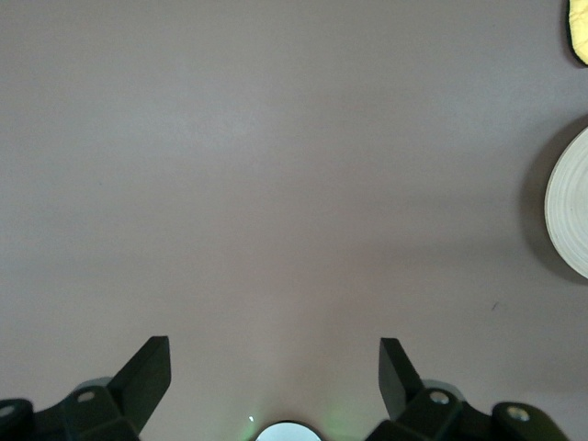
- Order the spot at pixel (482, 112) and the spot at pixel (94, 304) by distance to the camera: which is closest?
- the spot at pixel (482, 112)
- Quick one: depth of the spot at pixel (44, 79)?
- 61.7 cm
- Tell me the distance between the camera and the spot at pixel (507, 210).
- 60.8 cm
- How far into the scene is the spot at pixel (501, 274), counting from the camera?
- 62.9 cm
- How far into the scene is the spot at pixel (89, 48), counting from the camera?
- 60.2 cm
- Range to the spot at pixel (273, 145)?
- 61.1 cm
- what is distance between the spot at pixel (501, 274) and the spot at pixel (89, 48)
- 81.6 cm
